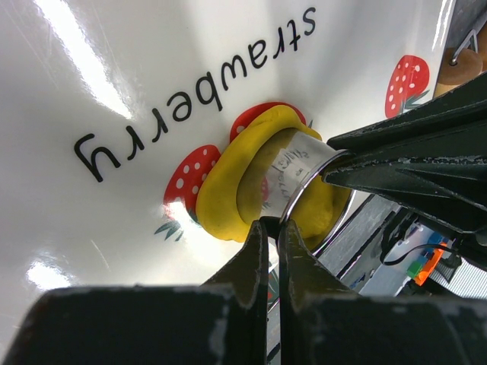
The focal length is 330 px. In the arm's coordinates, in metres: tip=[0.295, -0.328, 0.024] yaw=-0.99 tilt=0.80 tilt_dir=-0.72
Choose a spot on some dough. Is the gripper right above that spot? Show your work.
Dough: pixel (218, 198)
Where the gripper would land: (253, 208)
Gap right in the image ≈ -0.016 m
Gap up in the image ≈ 0.014 m
Image right, in the arm's axes = (cos(yaw), sin(yaw)) = (cos(-0.99), sin(-0.99)) = (0.549, -0.836)
Image up, in the arm's axes = (-sin(yaw), cos(yaw)) = (0.836, 0.549)
Move = gap right × image right + gap up × image up = -0.016 × (0.549, -0.836) + 0.014 × (0.836, 0.549) = (0.003, 0.021) m
New position = tip + move = (0.295, -0.328) + (0.003, 0.021) = (0.298, -0.307) m
Length of the move = √(0.003² + 0.021²) = 0.021 m
Lined up (within 0.02 m)? 0.021 ≥ 0.02, so no
